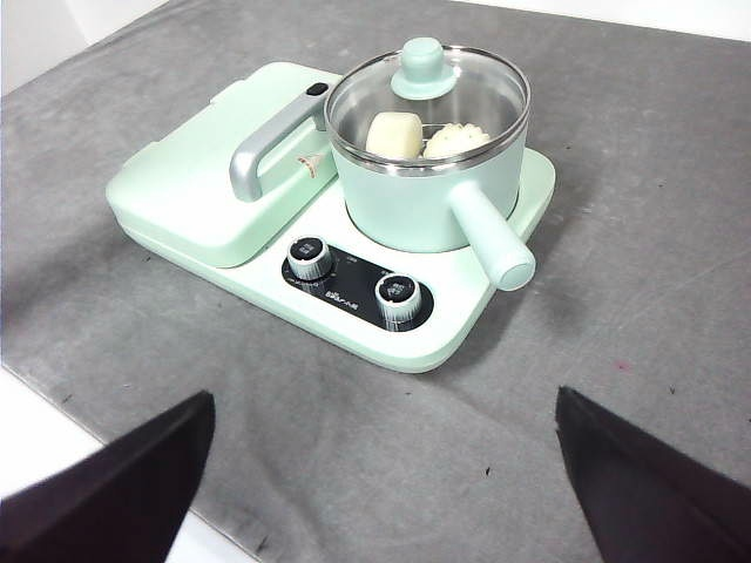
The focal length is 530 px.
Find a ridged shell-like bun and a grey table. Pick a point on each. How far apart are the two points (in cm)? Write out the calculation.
Ridged shell-like bun: at (457, 140), depth ≈ 41.6 cm
Grey table: at (657, 176), depth ≈ 52.9 cm
Gap in the image plane ≈ 21.4 cm
Depth gap = 52.9 - 41.6 = 11.3 cm
Straight-line distance = √(gap in the image plane² + depth gap²) = √(21.4² + 11.3²) = 24.2 cm
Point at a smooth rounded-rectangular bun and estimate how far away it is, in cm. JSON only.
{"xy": [396, 134], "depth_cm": 42.9}
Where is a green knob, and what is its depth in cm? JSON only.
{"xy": [423, 65], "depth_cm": 37.2}
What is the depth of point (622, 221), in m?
0.496
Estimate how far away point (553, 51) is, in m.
0.703
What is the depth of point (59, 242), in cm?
57.0
